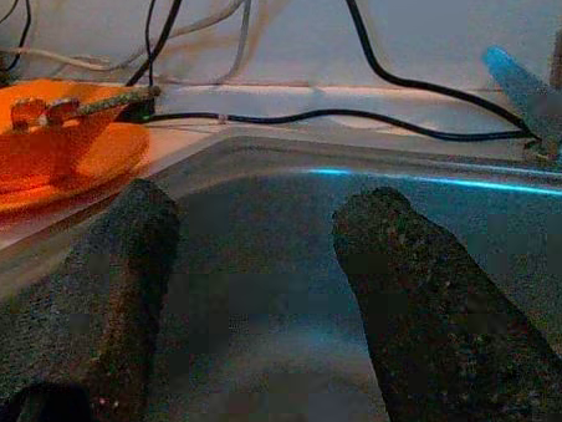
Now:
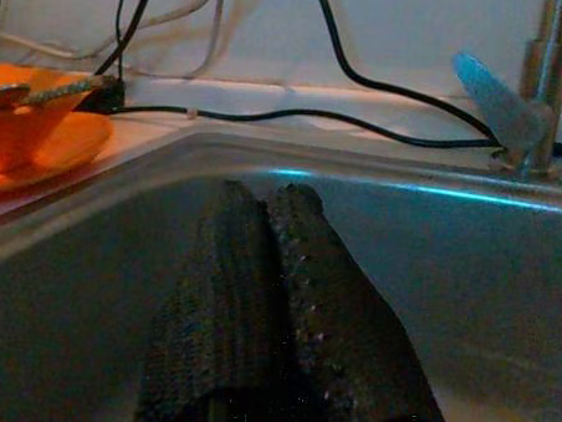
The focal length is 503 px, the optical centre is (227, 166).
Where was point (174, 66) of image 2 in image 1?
[202, 73]
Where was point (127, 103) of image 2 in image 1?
[158, 112]
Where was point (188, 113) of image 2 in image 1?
[219, 119]
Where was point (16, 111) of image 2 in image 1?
[65, 124]
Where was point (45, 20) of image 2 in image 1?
[75, 34]
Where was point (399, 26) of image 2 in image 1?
[426, 24]
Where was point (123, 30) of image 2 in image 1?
[154, 40]
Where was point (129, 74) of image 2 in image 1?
[159, 82]
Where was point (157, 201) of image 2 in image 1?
[199, 204]
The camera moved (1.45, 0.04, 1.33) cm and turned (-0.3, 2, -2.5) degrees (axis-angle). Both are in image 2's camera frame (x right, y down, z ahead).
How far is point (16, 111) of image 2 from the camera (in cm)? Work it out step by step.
In image 1: (65, 124)
Lens distortion: small
Corrected for the turn = (65, 124) rotated by (0.3, -2, 2.5) degrees = (47, 113)
Disparity in x = 47 - 16 = 31 px
Pixels from centre = 47 - 227 = -180 px
Depth = (focal length * move right - pixels from centre * move ahead) / disparity = (503 * 1.45 - (-180) * 1.33) / 31 = (729.35 - (-239.4)) / 31 = 968.75 / 31 = 31.2 cm
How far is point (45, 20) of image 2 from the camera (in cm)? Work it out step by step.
In image 1: (75, 34)
Lens distortion: small
Corrected for the turn = (75, 34) rotated by (0.3, -2, 2.5) degrees = (61, 23)
Disparity in x = 61 - 45 = 16 px
Pixels from centre = 61 - 227 = -166 px
Depth = (focal length * move right - pixels from centre * move ahead) / disparity = (503 * 1.45 - (-166) * 1.33) / 16 = (729.35 - (-220.78)) / 16 = 950.13 / 16 = 59.4 cm
